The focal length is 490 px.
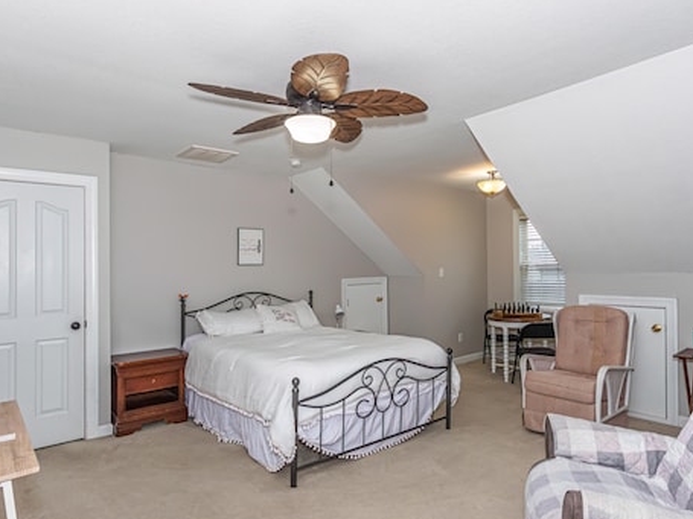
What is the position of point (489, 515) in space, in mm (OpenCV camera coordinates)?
(817, 1458, 2780)

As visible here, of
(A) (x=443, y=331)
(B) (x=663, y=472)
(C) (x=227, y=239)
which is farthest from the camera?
(A) (x=443, y=331)

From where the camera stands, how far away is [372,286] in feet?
21.7

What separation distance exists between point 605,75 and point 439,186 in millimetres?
3686

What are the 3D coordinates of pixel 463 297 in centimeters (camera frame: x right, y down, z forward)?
(170, 55, 706)

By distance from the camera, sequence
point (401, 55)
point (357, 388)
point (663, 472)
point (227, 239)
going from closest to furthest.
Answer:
point (663, 472) < point (401, 55) < point (357, 388) < point (227, 239)

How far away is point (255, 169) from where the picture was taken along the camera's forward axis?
5.39m

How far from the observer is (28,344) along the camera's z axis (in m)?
3.97

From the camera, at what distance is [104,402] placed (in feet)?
14.1

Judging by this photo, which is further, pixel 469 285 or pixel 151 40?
pixel 469 285

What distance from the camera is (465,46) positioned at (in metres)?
2.46

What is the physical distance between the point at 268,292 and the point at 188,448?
83.2 inches

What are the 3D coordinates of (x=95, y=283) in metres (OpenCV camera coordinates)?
(-2.13, 0.21, 4.23)

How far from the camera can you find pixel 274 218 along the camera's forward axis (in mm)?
5761

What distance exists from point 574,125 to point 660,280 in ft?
6.54

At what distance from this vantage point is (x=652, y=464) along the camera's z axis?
2.23m

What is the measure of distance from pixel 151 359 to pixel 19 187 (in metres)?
1.74

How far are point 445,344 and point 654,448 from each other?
4.58 meters

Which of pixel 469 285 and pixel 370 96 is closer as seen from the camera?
pixel 370 96

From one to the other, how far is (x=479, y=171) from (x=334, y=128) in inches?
128

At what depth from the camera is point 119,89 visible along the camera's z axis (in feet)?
10.1

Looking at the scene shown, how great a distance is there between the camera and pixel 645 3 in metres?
2.06

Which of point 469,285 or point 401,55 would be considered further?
point 469,285
